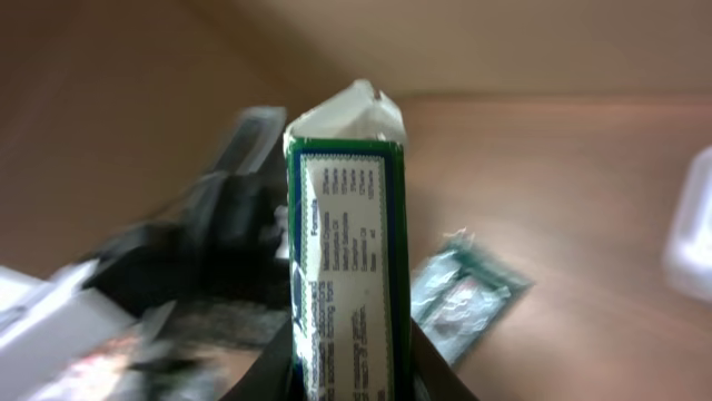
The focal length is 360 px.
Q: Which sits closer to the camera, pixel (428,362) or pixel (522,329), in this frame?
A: pixel (428,362)
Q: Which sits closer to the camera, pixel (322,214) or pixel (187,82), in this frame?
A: pixel (322,214)
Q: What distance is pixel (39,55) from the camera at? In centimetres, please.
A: 75.5
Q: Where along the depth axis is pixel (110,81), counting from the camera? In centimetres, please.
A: 81.5
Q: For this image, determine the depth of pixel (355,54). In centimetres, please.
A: 79.5
